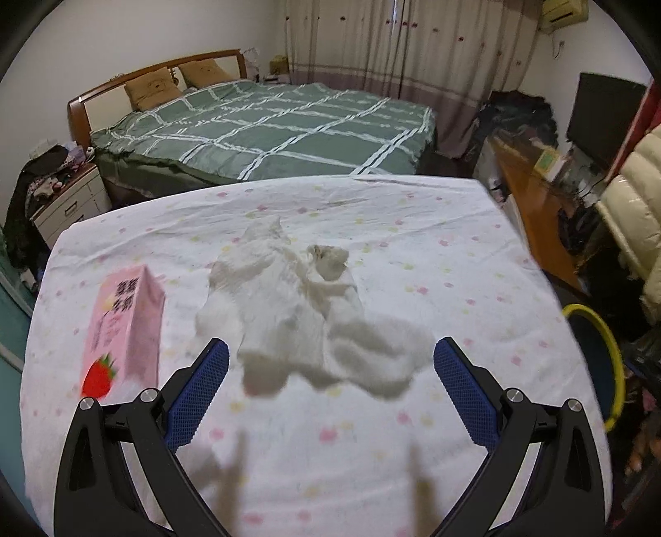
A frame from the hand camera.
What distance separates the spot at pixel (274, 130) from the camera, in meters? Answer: roughly 0.961 meters
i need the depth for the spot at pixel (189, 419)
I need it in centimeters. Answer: roughly 6.7 centimeters
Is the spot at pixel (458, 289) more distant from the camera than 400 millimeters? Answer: nope
